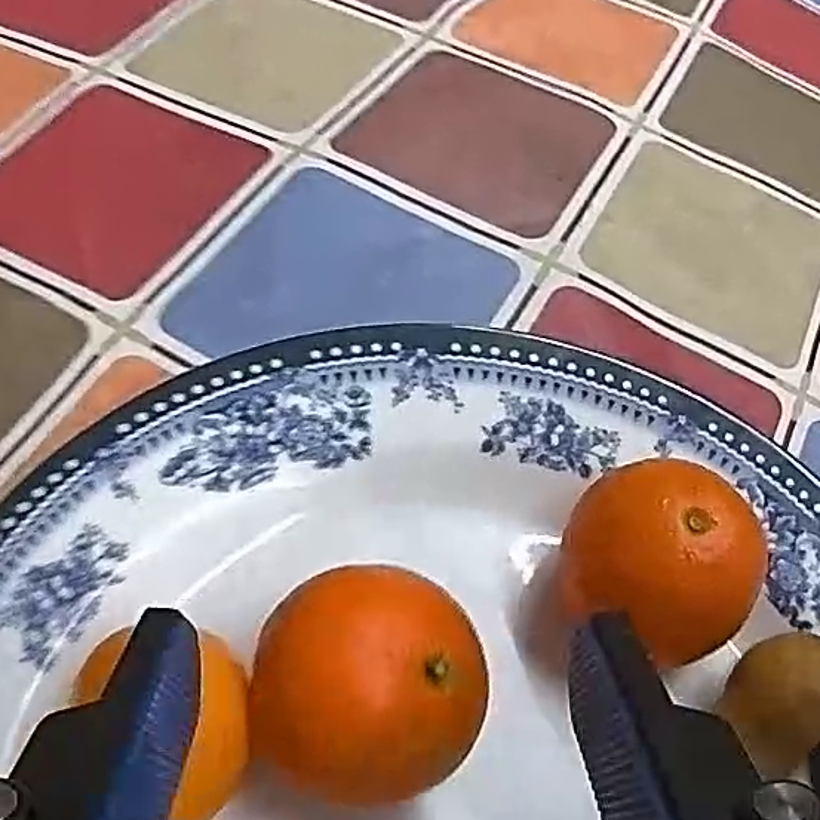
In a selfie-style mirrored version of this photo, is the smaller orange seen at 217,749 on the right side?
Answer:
yes
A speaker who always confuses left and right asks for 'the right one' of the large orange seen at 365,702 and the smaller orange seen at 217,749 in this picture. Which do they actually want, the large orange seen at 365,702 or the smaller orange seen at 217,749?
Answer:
the smaller orange
